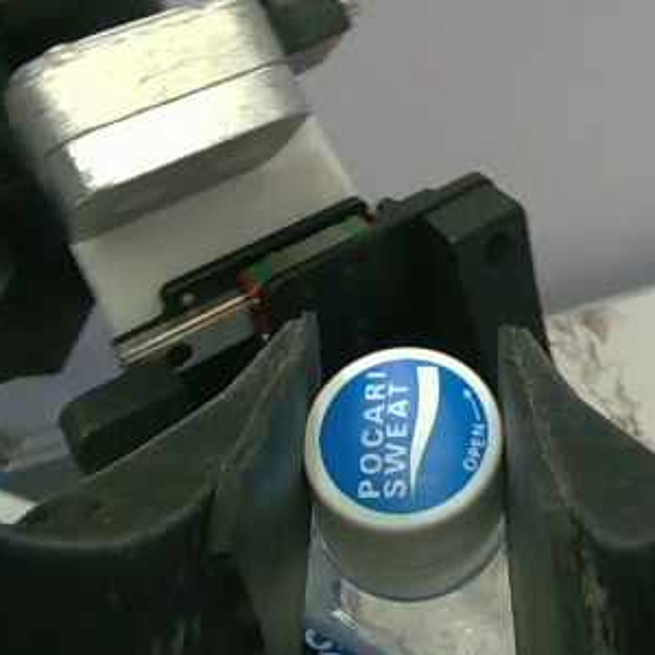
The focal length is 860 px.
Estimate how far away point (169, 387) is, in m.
0.16
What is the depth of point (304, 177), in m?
0.19
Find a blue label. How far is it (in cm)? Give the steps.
Location: (405, 435)
Opposite edges: (346, 494), (461, 378)
Span in the image = sqrt((461 - 346)^2 + (494 - 378)^2) = 163 px
Actual span: about 2.3 cm
Depth = focal length * actual span / span in the image = 860 * 2.3 / 163 = 12.1 cm
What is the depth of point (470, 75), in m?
0.62
